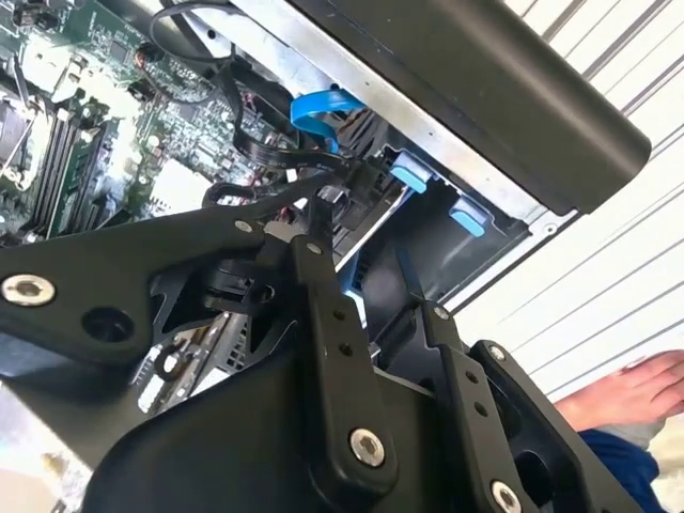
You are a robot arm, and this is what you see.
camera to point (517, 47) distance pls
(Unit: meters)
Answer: 0.136
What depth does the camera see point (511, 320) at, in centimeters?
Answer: 40.4
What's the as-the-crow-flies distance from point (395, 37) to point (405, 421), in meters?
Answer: 0.114
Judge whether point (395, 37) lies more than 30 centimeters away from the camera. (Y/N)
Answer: N
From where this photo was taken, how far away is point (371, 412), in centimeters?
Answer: 7.1
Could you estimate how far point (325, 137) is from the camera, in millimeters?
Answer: 217
